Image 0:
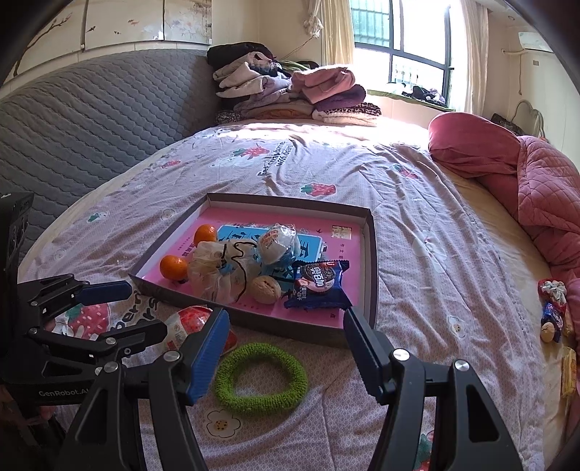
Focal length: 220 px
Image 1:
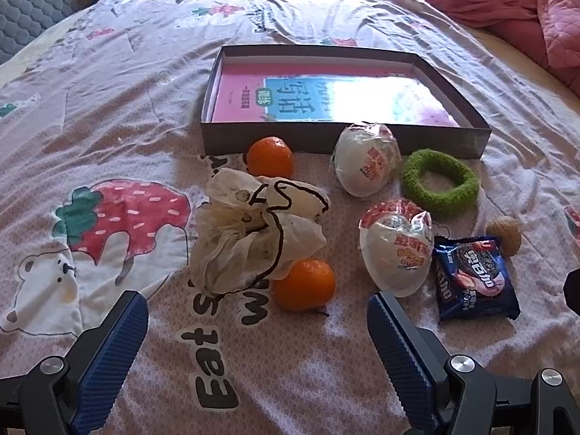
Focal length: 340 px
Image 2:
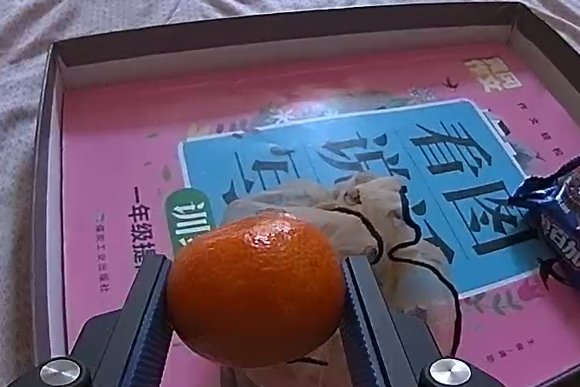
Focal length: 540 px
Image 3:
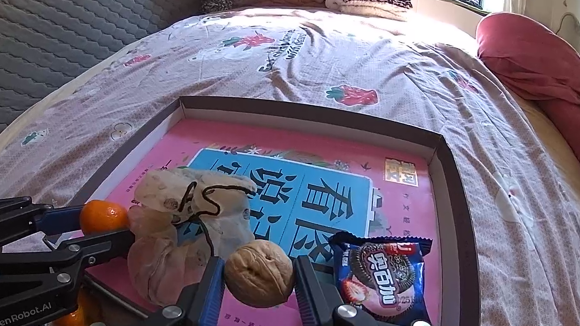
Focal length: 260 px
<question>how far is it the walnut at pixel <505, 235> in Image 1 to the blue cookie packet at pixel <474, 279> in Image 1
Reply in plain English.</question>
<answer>The distance is about 0.062 metres.</answer>
